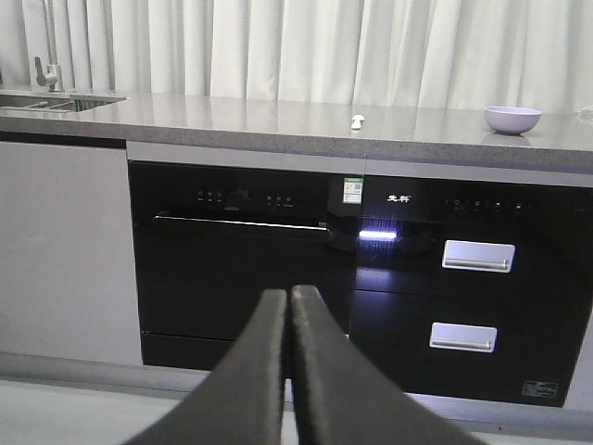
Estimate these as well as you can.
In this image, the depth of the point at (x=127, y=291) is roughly 1263 mm.
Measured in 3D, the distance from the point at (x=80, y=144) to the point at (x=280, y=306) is 1164 mm.
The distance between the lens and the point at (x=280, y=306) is 105 mm.
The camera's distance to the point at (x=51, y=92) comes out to 1595 mm.
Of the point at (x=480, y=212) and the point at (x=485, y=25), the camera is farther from the point at (x=485, y=25).
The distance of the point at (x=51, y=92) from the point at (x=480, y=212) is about 1409 mm.
